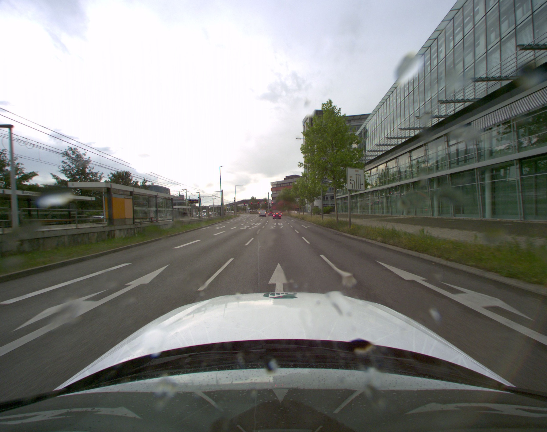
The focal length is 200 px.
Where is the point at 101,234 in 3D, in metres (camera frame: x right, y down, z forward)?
(-10.04, 1.08, 11.66)

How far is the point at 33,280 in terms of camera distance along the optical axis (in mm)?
5026

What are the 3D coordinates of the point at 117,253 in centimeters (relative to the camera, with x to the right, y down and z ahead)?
(-675, 163, 864)

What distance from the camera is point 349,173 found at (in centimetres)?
1592

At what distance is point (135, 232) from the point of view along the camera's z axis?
14.8 m

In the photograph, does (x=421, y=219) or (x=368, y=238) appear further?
(x=421, y=219)

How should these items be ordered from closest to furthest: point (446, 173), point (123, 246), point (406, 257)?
1. point (406, 257)
2. point (123, 246)
3. point (446, 173)

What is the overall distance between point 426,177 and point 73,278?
26569mm

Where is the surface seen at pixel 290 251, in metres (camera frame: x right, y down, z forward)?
(0.53, 1.49, 8.43)

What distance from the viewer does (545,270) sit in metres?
3.90

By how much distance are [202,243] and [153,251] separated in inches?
104

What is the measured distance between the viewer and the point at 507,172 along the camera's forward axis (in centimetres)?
1530

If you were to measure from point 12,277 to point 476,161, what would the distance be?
2505 centimetres

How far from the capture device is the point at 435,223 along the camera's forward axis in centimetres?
1443

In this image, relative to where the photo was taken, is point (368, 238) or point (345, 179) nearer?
point (368, 238)

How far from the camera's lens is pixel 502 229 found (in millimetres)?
10032

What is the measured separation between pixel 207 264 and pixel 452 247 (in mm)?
7797

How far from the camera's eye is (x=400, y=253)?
7696mm

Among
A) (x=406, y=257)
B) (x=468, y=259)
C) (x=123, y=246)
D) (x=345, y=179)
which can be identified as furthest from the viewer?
(x=345, y=179)

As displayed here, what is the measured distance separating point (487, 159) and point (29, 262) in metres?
25.0

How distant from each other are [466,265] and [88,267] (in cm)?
1069

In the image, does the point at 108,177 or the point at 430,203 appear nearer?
the point at 430,203

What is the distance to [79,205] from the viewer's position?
125ft
